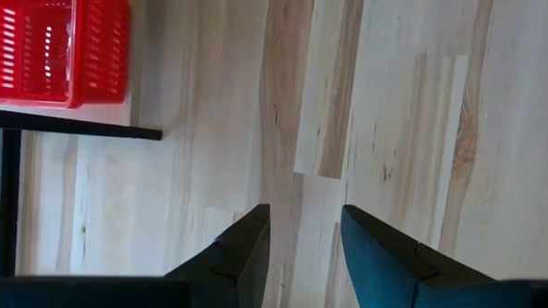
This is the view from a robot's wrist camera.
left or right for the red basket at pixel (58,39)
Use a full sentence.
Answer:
Relative to the gripper, the red basket is on the left.
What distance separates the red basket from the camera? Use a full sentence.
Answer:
The distance from the camera to the red basket is 321 mm.
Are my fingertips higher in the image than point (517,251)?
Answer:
Yes.
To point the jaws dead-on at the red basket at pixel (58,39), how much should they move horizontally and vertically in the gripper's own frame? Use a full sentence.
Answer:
Aligning the claw with the red basket at pixel (58,39) in the gripper's own frame takes 258 mm to the left and 78 mm up.
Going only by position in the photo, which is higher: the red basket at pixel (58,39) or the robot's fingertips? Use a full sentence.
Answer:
In the photo, the red basket at pixel (58,39) appears higher than the robot's fingertips.
